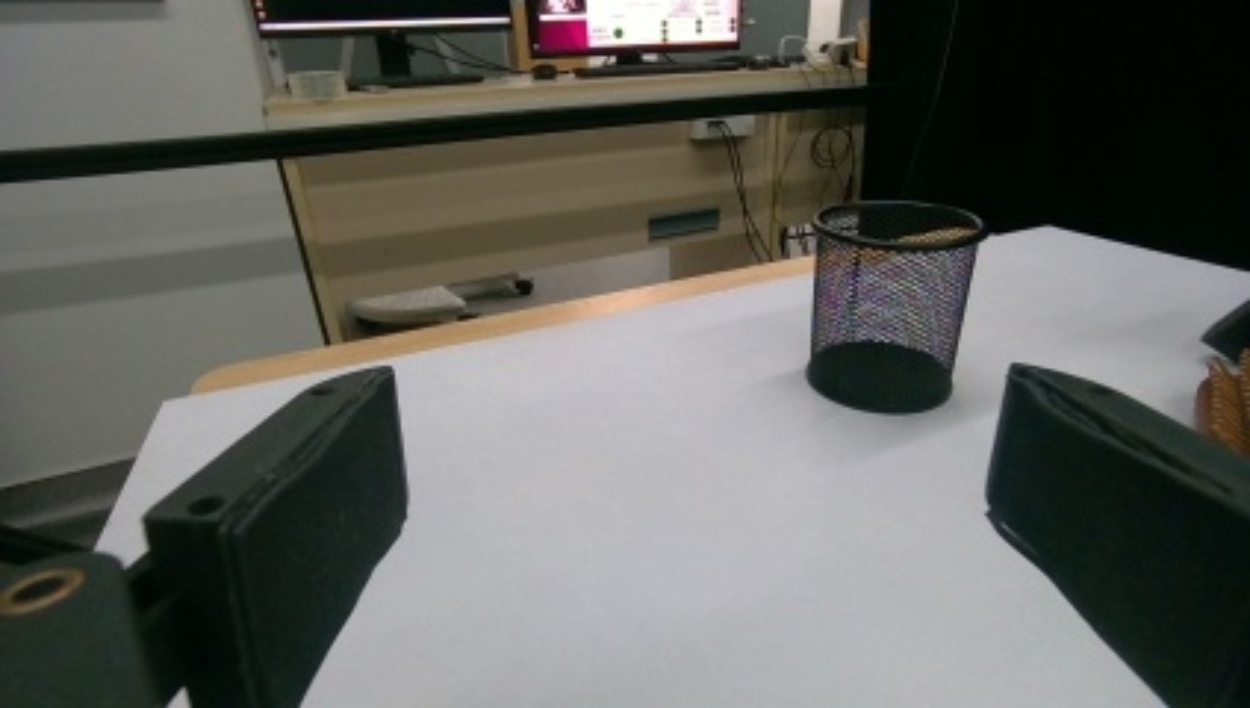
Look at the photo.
will need to grip the cup @ (897, 246), how wide is it
I need it in meters.
0.075

Estimate the camera's range to the cup @ (897, 246). I need it in meters.
0.312

What is the longest measurement of the cup @ (897, 246), in meters?
0.124

